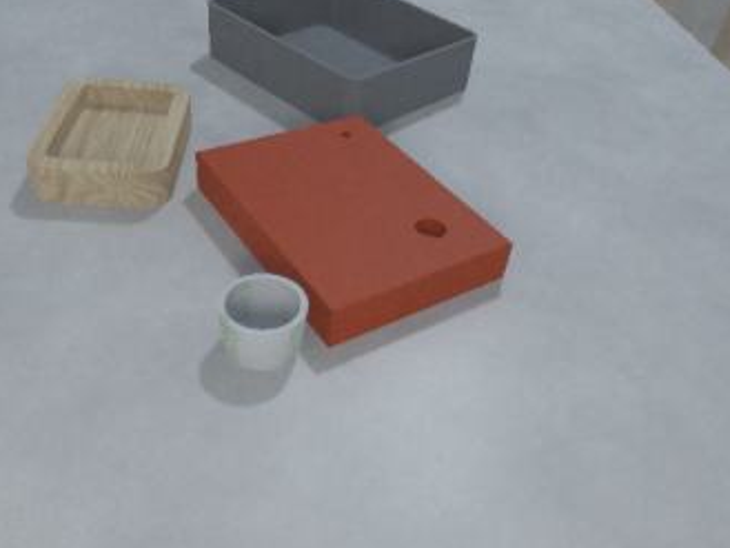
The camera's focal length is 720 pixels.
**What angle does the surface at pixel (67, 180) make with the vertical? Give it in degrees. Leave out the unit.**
2

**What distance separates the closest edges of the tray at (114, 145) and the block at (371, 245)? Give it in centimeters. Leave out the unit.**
1

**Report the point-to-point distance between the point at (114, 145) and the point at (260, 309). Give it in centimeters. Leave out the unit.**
13

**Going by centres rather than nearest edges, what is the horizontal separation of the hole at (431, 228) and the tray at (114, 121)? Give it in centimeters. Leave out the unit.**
17

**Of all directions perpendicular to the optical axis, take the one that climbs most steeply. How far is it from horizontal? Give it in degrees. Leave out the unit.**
50

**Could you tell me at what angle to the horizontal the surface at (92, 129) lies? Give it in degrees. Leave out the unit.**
0

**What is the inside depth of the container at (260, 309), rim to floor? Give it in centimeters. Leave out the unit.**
2

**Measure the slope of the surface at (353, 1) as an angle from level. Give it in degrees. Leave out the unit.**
90

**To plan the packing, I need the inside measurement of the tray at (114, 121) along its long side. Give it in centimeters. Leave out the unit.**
7

